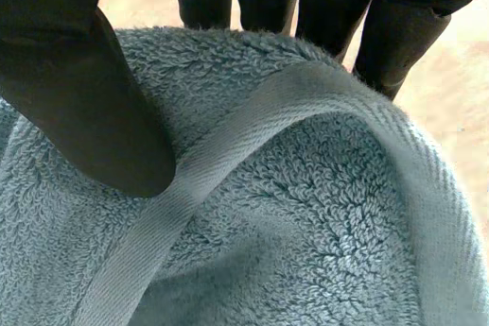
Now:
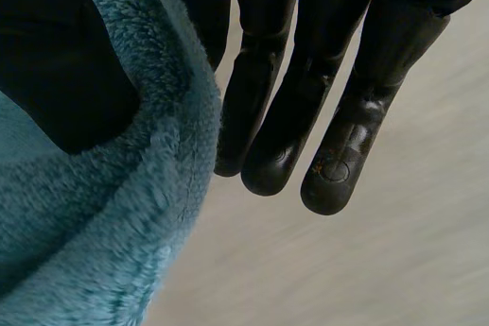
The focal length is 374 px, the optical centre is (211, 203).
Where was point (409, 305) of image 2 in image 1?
out of view
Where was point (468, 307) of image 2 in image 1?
out of view
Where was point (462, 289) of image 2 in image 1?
out of view
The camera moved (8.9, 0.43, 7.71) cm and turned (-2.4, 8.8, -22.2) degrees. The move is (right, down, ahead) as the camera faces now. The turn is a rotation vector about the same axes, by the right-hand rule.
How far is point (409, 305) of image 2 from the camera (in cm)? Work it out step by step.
Same point in image 1: out of view, so can't triangulate
Estimated depth ≈ 53.1 cm
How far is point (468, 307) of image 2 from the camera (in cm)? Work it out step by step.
Same point in image 1: out of view, so can't triangulate
Estimated depth ≈ 51.9 cm
